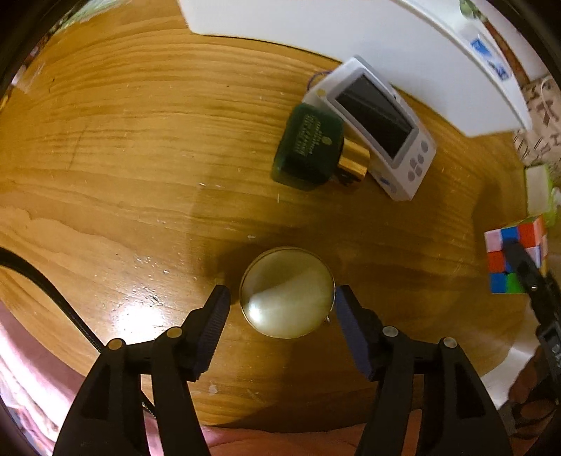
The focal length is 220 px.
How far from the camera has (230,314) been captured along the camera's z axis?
0.122 meters

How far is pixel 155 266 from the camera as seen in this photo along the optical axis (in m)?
0.114

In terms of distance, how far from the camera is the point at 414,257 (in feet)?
0.459

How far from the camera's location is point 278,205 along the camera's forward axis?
4.86 inches

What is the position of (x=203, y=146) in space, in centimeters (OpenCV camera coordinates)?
(-4.6, -5.2, 11.5)

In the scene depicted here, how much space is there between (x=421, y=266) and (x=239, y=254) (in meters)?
0.136

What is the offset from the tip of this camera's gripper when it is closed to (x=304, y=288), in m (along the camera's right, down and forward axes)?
(0.012, -0.007, -0.022)

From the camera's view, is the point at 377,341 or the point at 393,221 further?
the point at 393,221

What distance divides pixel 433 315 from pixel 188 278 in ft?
0.656

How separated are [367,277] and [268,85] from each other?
145mm

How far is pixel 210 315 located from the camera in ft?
0.283

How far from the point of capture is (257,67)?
11.7 cm

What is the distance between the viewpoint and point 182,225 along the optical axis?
0.380 feet

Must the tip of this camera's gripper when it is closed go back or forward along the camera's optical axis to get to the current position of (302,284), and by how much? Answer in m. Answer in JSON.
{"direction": "back", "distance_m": 0.022}

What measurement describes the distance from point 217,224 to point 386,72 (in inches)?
6.52

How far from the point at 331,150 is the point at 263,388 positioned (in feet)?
0.518

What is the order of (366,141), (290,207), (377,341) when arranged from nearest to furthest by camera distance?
(377,341) → (366,141) → (290,207)

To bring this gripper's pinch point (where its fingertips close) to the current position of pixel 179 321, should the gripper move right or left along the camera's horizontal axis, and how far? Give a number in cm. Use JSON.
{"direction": "left", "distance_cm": 6.4}

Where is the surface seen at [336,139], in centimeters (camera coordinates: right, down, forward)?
(2.5, -4.3, 8.8)

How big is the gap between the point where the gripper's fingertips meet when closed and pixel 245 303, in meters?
0.029

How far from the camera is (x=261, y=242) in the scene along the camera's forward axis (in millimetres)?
123

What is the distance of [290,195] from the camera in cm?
12.4

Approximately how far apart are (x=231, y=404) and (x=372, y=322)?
128 millimetres

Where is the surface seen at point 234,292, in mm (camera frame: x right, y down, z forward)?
(-27, 34, 122)

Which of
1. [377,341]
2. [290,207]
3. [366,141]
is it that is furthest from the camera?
[290,207]

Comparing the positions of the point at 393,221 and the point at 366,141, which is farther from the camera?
the point at 393,221
